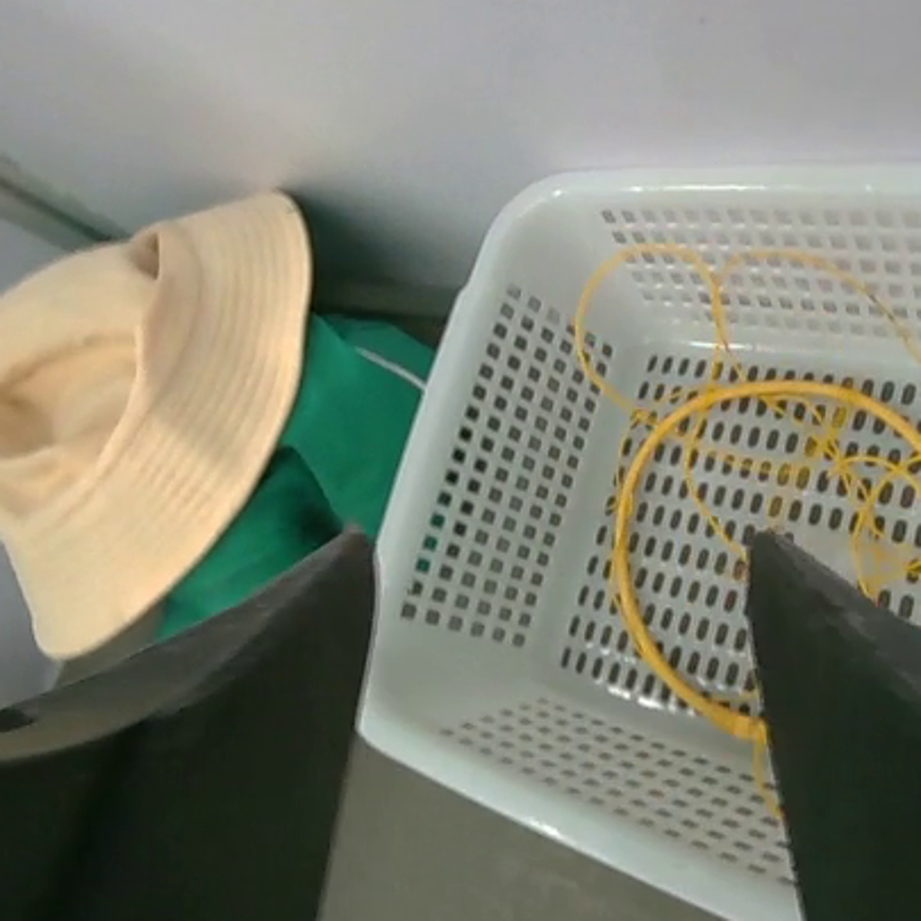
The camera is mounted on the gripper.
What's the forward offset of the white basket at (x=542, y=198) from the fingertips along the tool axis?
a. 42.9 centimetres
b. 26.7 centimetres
b.
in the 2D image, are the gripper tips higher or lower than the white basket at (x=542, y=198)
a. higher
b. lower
b.
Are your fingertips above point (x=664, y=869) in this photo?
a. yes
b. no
a.
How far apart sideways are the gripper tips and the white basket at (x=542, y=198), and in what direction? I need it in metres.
left by 0.015 metres
